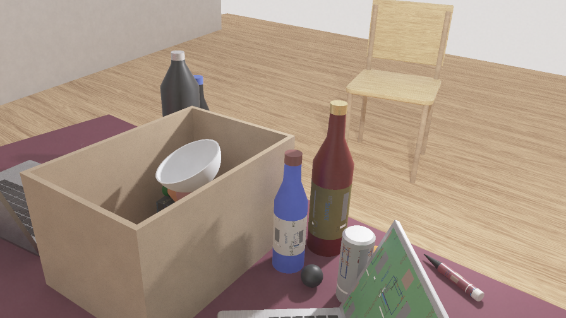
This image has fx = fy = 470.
Measured from the camera, the closer of the can seen at (353, 257) and the bowl seen at (190, 165) is the can.
Measured in 3D, the distance from the marker seen at (457, 279) to the can seen at (353, 257) is 231mm.
Straight-line distance, the spot at (310, 153) to the bottle seen at (330, 187): 1923mm.
Between the spot at (368, 72) and the bowl seen at (190, 165), the distance is 1937mm.
In this photo, of the spot at (368, 72) and the bottle seen at (330, 187), the one closer to the camera is the bottle seen at (330, 187).
Of the spot at (540, 193) and the marker seen at (457, 279), the one nearer the lens is the marker seen at (457, 279).
Of the spot at (333, 252) and the spot at (310, 153), the one sitting further away is the spot at (310, 153).
From the viewpoint of this photo, the spot at (130, 176) is 905mm away.
